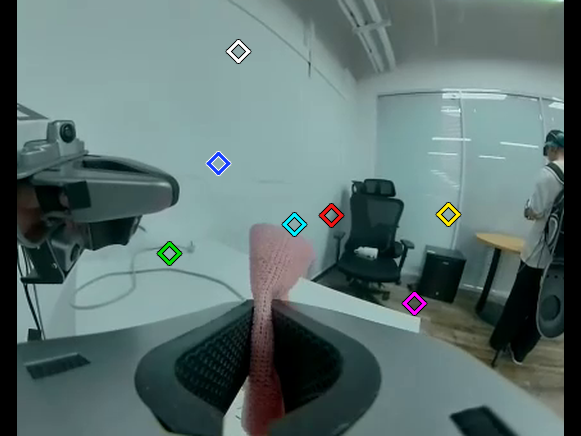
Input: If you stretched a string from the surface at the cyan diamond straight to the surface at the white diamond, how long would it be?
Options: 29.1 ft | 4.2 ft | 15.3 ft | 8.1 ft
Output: 4.2 ft
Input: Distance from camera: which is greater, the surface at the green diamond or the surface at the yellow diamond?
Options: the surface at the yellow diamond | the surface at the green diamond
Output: the surface at the yellow diamond
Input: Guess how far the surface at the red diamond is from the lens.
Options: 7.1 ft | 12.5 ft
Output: 7.1 ft
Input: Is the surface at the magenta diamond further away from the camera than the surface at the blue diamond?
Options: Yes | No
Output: Yes
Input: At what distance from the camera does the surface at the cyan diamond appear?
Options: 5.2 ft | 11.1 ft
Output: 5.2 ft
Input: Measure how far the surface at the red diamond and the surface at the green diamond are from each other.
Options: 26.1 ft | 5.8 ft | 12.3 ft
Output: 5.8 ft
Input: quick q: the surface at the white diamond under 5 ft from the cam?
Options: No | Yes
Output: Yes
